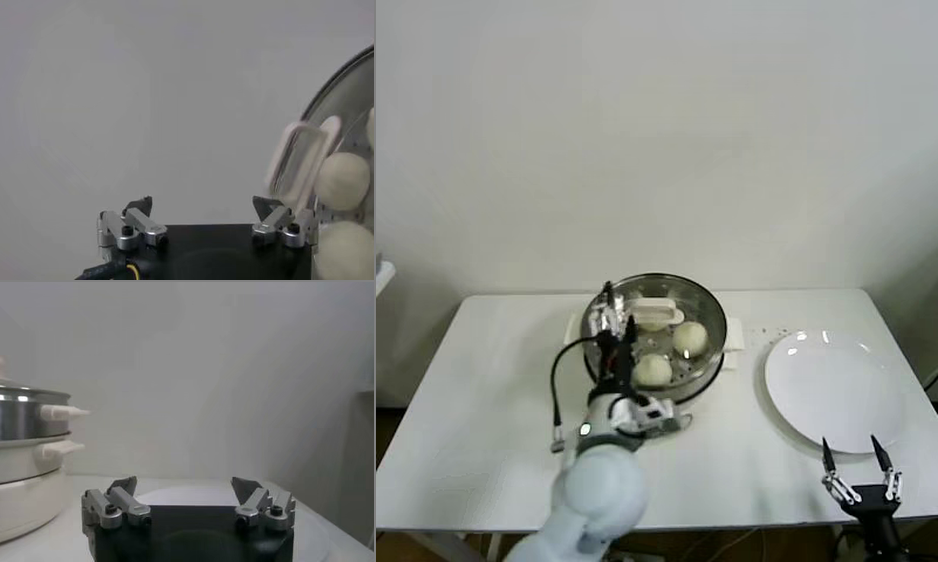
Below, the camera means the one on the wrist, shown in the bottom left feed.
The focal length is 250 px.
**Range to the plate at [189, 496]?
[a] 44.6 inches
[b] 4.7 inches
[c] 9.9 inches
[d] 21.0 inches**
d

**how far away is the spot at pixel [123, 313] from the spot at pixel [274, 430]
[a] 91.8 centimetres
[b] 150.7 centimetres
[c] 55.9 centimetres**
c

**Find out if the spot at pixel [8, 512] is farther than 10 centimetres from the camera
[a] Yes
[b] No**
a

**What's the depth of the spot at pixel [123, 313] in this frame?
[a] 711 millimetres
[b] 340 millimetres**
a

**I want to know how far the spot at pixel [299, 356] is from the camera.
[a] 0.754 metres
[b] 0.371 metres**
a

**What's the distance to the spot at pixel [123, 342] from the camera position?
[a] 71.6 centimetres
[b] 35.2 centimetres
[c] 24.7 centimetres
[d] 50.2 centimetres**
a

